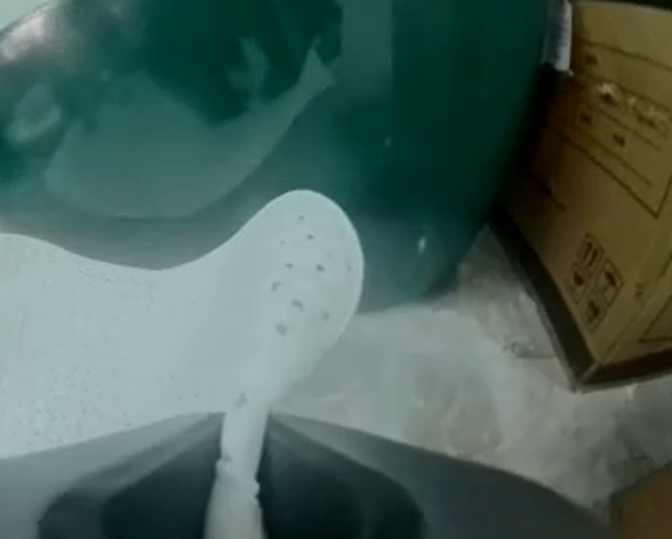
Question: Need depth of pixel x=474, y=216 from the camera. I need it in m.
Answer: 0.441 m

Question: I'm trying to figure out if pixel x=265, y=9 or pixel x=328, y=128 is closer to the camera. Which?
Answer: Pixel x=265, y=9

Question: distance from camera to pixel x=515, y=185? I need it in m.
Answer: 0.603 m

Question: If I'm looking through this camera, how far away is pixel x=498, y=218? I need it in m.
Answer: 0.692 m

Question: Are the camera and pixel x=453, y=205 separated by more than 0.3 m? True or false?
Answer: True

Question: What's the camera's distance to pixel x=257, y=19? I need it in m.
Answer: 0.204 m

